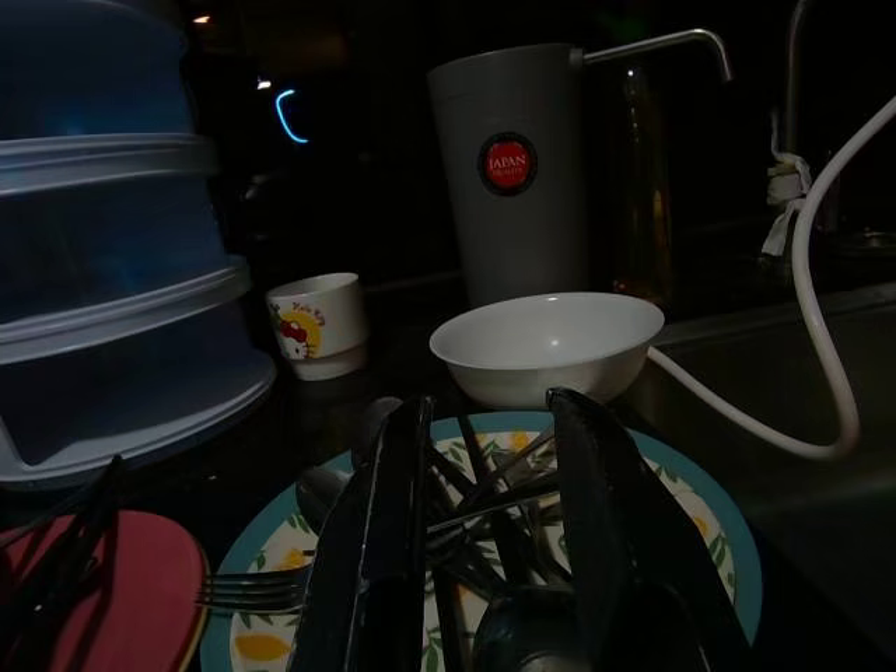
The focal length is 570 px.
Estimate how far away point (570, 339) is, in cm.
43.6
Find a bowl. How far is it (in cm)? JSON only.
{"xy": [583, 342], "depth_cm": 42.9}
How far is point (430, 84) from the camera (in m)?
0.472
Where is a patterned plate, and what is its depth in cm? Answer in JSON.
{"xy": [241, 643], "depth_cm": 20.1}
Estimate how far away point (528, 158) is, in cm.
44.9
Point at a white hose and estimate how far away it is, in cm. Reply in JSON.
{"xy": [847, 413], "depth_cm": 37.7}
